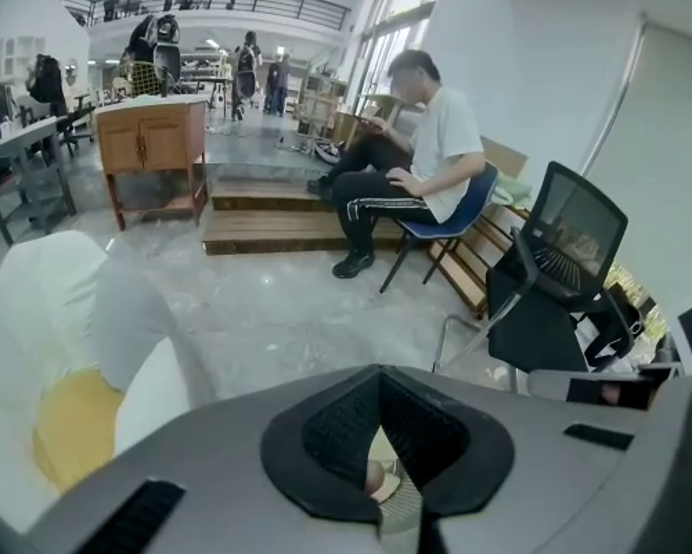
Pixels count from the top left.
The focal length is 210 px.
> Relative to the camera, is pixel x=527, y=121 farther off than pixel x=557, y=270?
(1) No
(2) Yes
(2)
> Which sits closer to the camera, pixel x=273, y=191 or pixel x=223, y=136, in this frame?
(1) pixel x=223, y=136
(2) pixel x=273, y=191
(2)
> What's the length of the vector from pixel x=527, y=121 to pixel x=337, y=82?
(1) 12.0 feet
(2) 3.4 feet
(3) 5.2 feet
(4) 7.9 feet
(4)
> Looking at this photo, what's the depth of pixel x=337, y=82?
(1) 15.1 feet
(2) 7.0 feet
(2)
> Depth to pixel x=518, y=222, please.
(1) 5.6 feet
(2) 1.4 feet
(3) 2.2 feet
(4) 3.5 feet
(4)
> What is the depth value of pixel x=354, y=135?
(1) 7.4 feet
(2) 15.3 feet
(1)
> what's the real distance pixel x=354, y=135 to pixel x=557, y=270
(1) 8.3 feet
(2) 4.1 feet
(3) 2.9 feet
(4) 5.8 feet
(1)
